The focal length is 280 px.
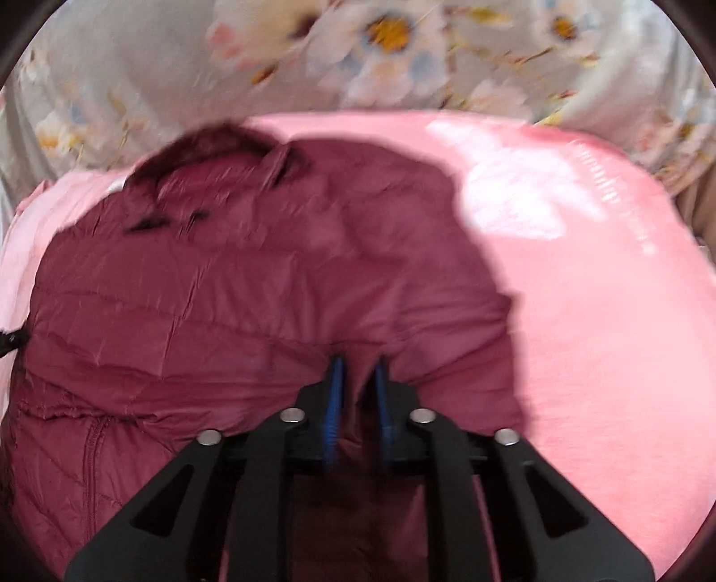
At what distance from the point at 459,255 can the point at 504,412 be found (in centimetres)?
9.0

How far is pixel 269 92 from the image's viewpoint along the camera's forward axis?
32.0 cm

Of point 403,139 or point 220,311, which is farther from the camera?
point 403,139

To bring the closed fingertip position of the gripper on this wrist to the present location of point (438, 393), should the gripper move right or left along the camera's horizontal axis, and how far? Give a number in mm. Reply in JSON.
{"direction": "right", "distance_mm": 34}

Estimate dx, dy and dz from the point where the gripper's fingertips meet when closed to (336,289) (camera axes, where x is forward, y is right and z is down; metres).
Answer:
(0.012, -0.012, -0.037)

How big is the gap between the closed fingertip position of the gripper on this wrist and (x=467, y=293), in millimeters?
68

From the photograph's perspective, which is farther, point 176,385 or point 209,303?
point 209,303

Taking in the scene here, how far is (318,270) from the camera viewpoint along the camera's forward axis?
0.151m

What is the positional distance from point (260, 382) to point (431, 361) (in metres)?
0.079

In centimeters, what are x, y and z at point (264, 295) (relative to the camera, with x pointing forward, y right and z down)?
(14.5, -5.1, 0.2)

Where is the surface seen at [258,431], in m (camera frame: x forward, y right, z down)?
(0.066, -0.028, 0.039)

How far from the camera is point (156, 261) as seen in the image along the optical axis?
16.6 centimetres

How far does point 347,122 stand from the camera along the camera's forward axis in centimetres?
32.6

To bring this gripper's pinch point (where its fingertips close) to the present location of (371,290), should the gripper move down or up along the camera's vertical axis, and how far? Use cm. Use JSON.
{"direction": "up", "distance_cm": 3.7}

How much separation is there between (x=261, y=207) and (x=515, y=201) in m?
0.220

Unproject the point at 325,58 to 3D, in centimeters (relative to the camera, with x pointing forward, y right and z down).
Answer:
(28.3, -4.5, -32.6)

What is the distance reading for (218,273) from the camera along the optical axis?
0.516 ft

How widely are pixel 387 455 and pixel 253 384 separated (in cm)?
7.8

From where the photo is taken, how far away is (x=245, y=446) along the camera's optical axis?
65 mm

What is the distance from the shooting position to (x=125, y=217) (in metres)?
0.207

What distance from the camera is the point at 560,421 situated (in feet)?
0.320

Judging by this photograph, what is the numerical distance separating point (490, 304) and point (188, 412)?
0.537 ft

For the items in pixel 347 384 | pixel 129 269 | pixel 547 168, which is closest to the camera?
pixel 347 384

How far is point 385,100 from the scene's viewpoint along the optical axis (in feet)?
1.158

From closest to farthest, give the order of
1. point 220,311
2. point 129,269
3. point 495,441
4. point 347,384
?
point 495,441 → point 347,384 → point 220,311 → point 129,269

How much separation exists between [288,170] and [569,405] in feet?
0.873
